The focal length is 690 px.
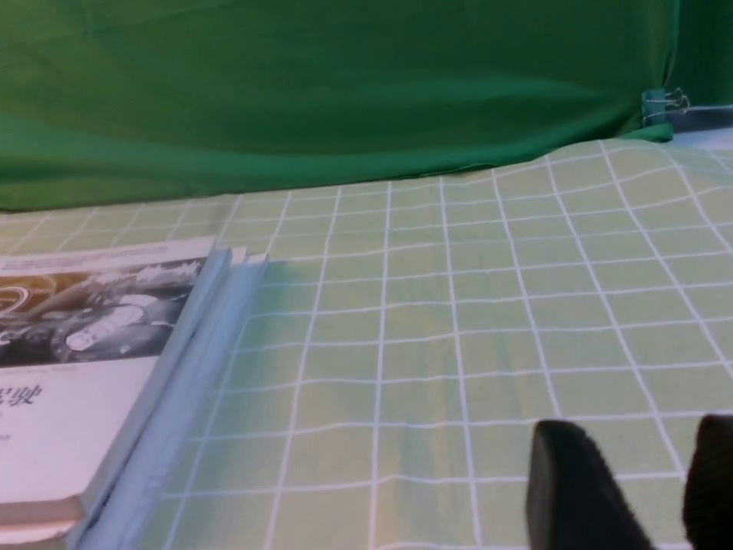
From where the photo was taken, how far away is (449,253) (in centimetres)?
49.1

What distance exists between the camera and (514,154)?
60.4 centimetres

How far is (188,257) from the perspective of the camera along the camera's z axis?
17.88 inches

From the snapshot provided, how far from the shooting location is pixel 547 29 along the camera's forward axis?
0.555 m

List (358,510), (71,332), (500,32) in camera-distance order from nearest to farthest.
(358,510) → (71,332) → (500,32)

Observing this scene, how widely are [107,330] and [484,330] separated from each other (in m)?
0.219

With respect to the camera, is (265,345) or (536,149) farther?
(536,149)

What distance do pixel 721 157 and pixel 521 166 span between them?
0.157m

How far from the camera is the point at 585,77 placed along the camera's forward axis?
22.72 inches

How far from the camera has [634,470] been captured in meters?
0.306

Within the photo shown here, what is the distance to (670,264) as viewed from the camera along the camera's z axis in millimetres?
433

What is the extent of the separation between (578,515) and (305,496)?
255 millimetres

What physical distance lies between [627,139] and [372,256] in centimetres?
25.9

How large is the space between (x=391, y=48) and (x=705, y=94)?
27.4cm

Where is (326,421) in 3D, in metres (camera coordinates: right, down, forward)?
(-0.021, 0.077, 0.363)

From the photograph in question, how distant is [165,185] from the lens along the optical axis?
631 millimetres

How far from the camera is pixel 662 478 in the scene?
0.299m

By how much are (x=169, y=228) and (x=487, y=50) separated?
0.299m

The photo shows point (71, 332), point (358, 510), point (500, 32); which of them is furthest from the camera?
point (500, 32)

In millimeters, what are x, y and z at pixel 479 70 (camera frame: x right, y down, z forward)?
(94, -170, 577)

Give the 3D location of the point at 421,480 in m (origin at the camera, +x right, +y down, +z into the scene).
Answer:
(0.026, 0.096, 0.320)

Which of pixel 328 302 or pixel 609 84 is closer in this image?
pixel 328 302
